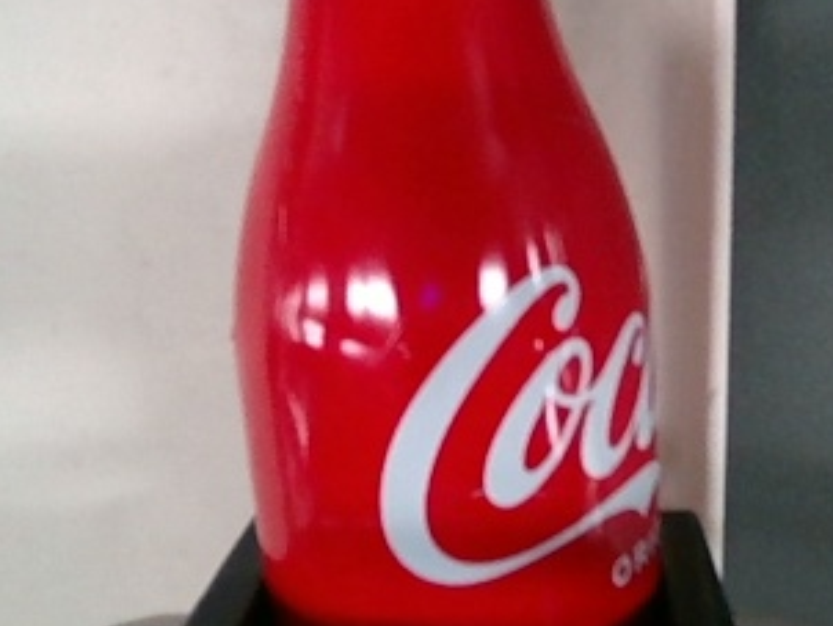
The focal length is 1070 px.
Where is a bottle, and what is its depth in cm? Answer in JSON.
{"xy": [442, 285], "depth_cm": 10.8}
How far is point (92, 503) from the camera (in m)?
0.182
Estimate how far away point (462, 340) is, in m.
0.109
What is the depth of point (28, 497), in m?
0.182
